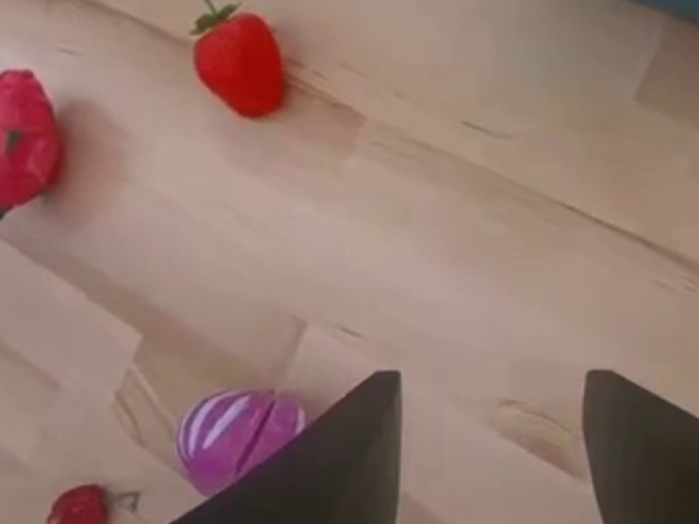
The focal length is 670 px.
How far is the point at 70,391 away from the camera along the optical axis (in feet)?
1.160

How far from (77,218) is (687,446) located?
0.347 m

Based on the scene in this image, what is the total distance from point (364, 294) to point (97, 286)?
14.8 centimetres

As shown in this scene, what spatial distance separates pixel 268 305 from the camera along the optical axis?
0.307m

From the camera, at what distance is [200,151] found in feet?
1.102

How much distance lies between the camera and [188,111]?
0.343 m

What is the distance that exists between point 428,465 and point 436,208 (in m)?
0.105

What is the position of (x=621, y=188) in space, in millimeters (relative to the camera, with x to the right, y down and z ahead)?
(104, -28, 244)

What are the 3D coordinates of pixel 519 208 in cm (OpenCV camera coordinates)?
(6.8, -2.1, 26.1)

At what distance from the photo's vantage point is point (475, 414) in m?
0.258

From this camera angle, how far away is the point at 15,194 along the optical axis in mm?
352

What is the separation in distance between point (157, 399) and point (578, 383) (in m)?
0.197

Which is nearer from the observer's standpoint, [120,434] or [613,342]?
[613,342]

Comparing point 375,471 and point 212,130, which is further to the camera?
point 212,130

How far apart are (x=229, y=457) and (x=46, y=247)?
7.22 inches

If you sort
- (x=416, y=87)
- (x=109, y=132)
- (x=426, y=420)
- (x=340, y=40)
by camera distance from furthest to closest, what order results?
1. (x=109, y=132)
2. (x=340, y=40)
3. (x=416, y=87)
4. (x=426, y=420)

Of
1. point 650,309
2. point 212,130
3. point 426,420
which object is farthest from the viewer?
point 212,130

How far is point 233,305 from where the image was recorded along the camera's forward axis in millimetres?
316

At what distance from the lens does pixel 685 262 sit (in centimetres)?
23.0

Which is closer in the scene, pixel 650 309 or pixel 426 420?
pixel 650 309

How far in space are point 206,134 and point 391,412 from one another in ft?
0.886

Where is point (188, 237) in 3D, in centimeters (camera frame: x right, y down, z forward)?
(-7.5, -1.1, 33.2)

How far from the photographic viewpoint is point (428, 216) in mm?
278
